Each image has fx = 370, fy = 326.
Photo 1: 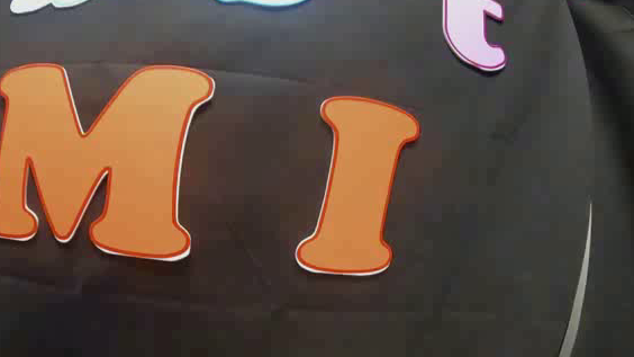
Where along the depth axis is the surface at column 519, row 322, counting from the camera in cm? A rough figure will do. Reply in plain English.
The distance between the lens and the surface at column 519, row 322 is 60 centimeters.
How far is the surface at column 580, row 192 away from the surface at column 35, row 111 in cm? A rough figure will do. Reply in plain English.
In the real scene, the surface at column 580, row 192 and the surface at column 35, row 111 are separated by 100 centimeters, point to point.
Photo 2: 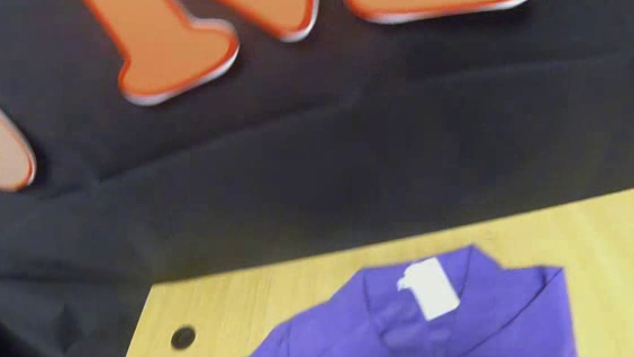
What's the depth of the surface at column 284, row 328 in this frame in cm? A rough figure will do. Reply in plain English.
The camera is separated from the surface at column 284, row 328 by 47 centimeters.
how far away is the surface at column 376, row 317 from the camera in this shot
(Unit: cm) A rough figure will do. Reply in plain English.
The range from the camera to the surface at column 376, row 317 is 43 centimeters.
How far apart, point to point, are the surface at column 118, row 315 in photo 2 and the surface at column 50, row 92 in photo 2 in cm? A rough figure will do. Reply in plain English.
The surface at column 118, row 315 in photo 2 and the surface at column 50, row 92 in photo 2 sit about 66 centimeters from each other.
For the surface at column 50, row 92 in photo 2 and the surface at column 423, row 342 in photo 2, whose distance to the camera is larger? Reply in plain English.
Between the surface at column 50, row 92 in photo 2 and the surface at column 423, row 342 in photo 2, the more distant from the lens is the surface at column 423, row 342 in photo 2.
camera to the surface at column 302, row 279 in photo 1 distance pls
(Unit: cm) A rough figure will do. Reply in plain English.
The estimated depth of the surface at column 302, row 279 in photo 1 from the camera is 52 centimeters.
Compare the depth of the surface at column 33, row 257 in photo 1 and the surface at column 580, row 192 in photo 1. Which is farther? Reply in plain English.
Of the surface at column 33, row 257 in photo 1 and the surface at column 580, row 192 in photo 1, the more remote from the camera is the surface at column 580, row 192 in photo 1.
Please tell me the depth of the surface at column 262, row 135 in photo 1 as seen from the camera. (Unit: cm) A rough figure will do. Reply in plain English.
The surface at column 262, row 135 in photo 1 sits 49 centimeters from the camera.
